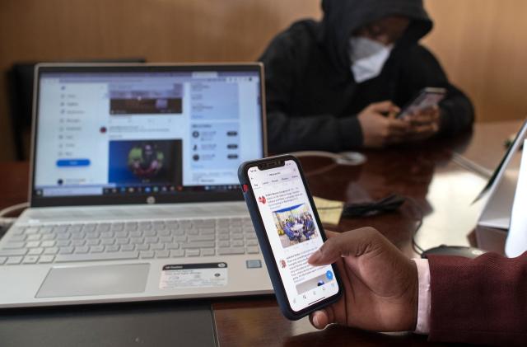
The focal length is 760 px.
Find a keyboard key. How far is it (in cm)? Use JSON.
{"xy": [96, 256], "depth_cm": 84.2}
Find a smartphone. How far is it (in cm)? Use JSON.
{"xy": [289, 234], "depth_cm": 74.2}
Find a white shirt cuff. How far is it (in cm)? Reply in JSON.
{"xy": [423, 296], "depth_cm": 74.9}
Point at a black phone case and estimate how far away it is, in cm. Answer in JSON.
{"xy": [268, 246], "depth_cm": 72.1}
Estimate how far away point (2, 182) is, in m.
1.140
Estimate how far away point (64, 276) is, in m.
0.804
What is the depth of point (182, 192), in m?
0.981
